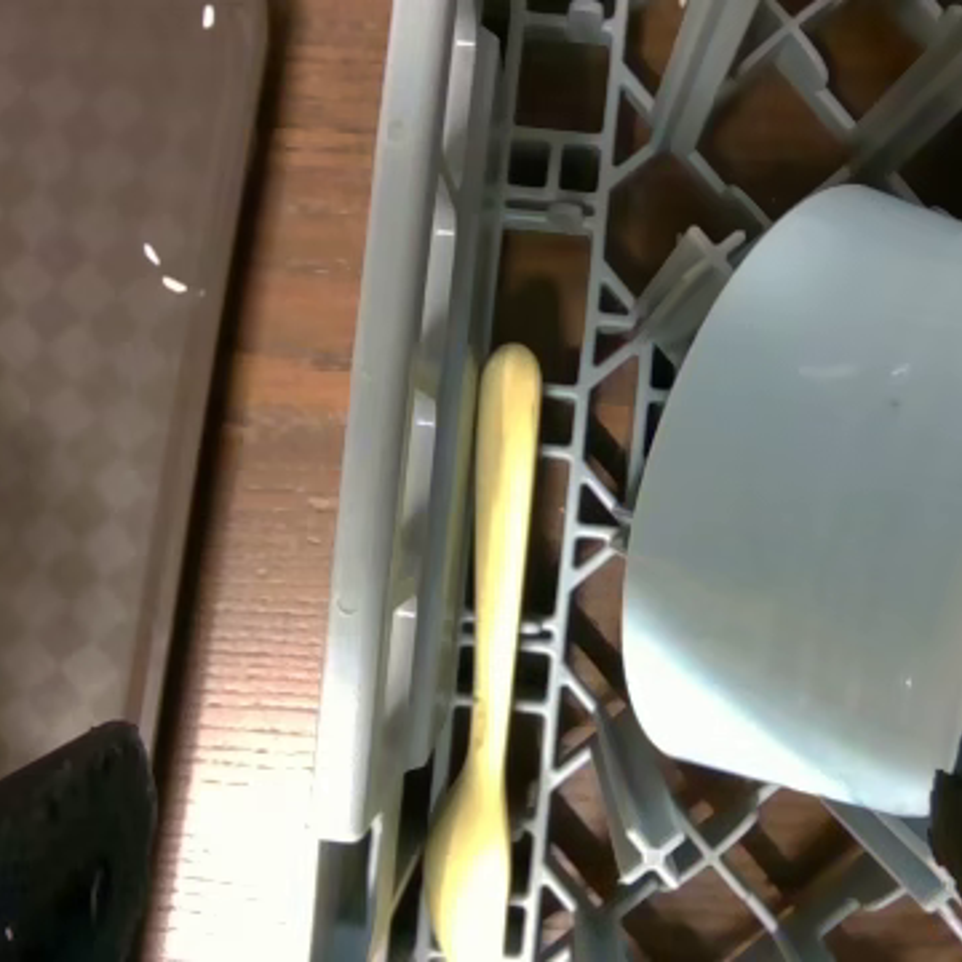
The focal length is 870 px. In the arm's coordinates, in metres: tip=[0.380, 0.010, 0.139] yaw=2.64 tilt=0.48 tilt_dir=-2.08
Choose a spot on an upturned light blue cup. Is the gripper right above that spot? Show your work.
Upturned light blue cup: at (893, 535)
Spot straight below the gripper: (534, 637)
Offset right in the picture ≈ 0.049 m
Offset up in the picture ≈ 0.028 m
Picture right, in the arm's axes = (cos(yaw), sin(yaw)) = (cos(2.64), sin(2.64)) = (-0.877, 0.481)
Picture up, in the arm's axes = (-sin(yaw), cos(yaw)) = (-0.481, -0.877)
Move = offset right · picture right + offset up · picture up = 0.049 · (-0.877, 0.481) + 0.028 · (-0.481, -0.877) = (-0.056, -0.001) m
Target = tip + move = (0.380, 0.010) + (-0.056, -0.001) = (0.324, 0.009) m
Length of the move = √((-0.056)² + (-0.001)²) = 0.056 m
Lined up (within 0.02 m)? 0.056 ≥ 0.02, so no
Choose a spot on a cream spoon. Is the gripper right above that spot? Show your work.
Cream spoon: at (487, 615)
Spot straight below the gripper: (534, 637)
Offset right in the picture ≈ -0.011 m
Offset up in the picture ≈ 0.006 m
Picture right, in the arm's axes = (cos(yaw), sin(yaw)) = (cos(2.64), sin(2.64)) = (-0.877, 0.481)
Picture up, in the arm's axes = (-sin(yaw), cos(yaw)) = (-0.481, -0.877)
Move = offset right · picture right + offset up · picture up = -0.011 · (-0.877, 0.481) + 0.006 · (-0.481, -0.877) = (0.007, -0.011) m
Target = tip + move = (0.380, 0.010) + (0.007, -0.011) = (0.387, -0.001) m
Length of the move = √(0.007² + (-0.011)²) = 0.013 m
Lined up (within 0.02 m)? 0.013 < 0.02, so yes
